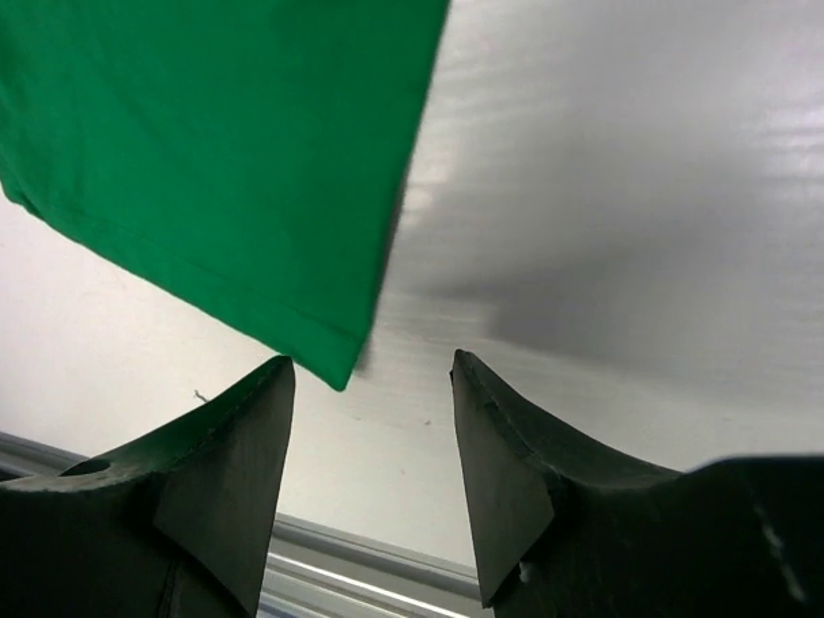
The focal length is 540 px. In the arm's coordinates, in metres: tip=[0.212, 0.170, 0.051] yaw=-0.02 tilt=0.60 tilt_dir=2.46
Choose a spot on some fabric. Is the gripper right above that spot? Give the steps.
Fabric: at (208, 122)
Where the gripper would land: (418, 315)
Gap right in the image ~ -0.067 m
Gap up in the image ~ 0.056 m
Image right, in the arm's axes = (cos(yaw), sin(yaw)) = (cos(-0.02), sin(-0.02)) = (1.000, -0.020)
Image up, in the arm's axes = (-sin(yaw), cos(yaw)) = (0.020, 1.000)
Move = gap right * image right + gap up * image up = -0.067 * (1.000, -0.020) + 0.056 * (0.020, 1.000) = (-0.066, 0.057) m
Goal = tip + move = (0.212, 0.170) + (-0.066, 0.057) = (0.146, 0.227) m
Length of the move = sqrt((-0.066)**2 + 0.057**2) = 0.087 m
Lined up (within 0.02 m)? 0.087 >= 0.02, so no
